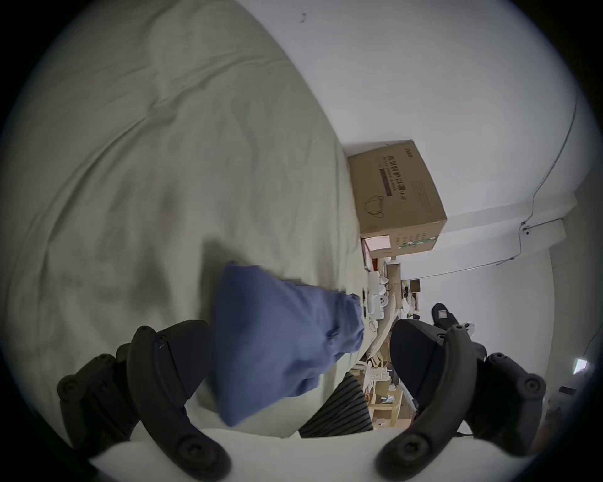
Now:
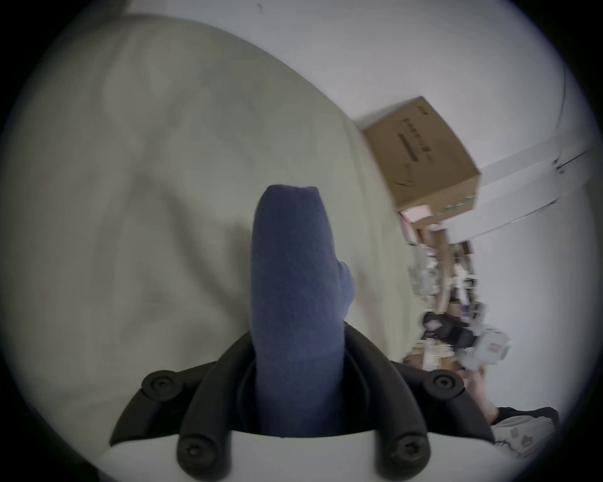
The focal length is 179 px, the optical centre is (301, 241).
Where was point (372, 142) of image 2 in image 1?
[353, 169]
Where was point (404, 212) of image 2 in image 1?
[367, 239]
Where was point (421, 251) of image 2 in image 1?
[375, 278]
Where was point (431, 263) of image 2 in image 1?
[383, 291]
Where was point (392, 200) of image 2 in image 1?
[358, 226]
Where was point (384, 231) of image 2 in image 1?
[348, 250]
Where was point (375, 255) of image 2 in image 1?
[338, 268]
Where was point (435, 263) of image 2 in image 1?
[386, 292]
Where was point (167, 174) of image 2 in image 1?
[188, 124]
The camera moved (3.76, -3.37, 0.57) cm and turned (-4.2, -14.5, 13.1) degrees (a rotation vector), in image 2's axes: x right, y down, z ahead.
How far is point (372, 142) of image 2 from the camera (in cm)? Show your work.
In image 1: (353, 169)
Lens distortion: too large to triangulate
Depth ≈ 94.0 cm
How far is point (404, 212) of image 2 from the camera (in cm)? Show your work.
In image 1: (367, 239)
Lens distortion: too large to triangulate
Depth ≈ 82.1 cm
